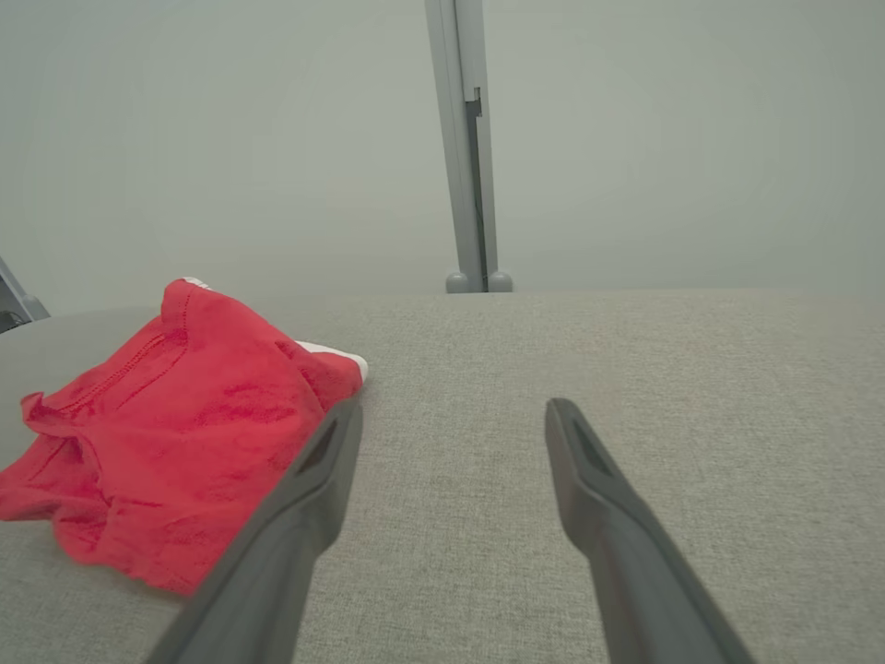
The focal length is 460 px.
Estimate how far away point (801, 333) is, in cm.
31.9
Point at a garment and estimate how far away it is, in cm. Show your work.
Location: (175, 430)
Opposite edges: (64, 548), (255, 315)
Span in pixels = sqrt((255 - 64)**2 + (548 - 315)**2) = 301 px
Real span ~ 14.4 cm
Distance = focal length * real span / span in pixels = 460 * 14.4 / 301 = 22.0 cm
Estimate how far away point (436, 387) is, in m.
0.308
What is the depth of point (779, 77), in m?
0.520
